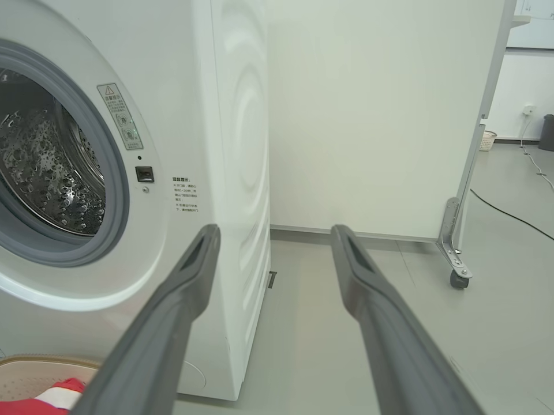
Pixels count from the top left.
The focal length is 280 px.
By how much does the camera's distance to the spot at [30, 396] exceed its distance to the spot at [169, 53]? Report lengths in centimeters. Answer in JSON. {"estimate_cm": 16.8}
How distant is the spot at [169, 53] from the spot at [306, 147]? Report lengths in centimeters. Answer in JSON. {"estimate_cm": 64.8}
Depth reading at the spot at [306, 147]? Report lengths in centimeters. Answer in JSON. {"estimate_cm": 91.1}
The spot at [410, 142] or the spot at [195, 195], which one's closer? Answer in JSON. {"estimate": "spot at [195, 195]"}
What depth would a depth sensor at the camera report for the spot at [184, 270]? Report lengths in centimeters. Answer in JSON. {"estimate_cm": 8.4}
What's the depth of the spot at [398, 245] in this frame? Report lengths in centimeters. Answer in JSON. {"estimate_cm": 110.1}
